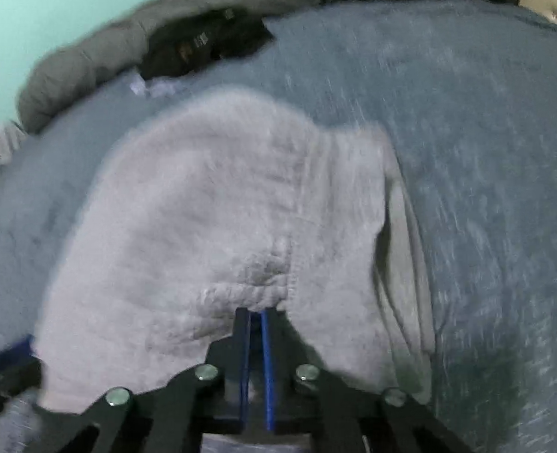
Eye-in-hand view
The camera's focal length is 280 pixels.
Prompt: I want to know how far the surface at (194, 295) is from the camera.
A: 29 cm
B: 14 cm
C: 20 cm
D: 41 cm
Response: B

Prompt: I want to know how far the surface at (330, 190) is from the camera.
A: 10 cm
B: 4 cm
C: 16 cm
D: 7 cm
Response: C

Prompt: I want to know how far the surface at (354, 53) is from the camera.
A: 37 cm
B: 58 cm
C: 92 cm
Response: A

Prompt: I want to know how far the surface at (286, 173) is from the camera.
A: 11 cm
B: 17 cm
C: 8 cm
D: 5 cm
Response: B

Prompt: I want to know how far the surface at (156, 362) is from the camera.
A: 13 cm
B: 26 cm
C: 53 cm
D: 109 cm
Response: A

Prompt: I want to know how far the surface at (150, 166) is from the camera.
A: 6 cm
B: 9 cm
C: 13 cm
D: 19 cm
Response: D

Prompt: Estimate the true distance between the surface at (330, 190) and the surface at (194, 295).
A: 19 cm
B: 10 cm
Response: B

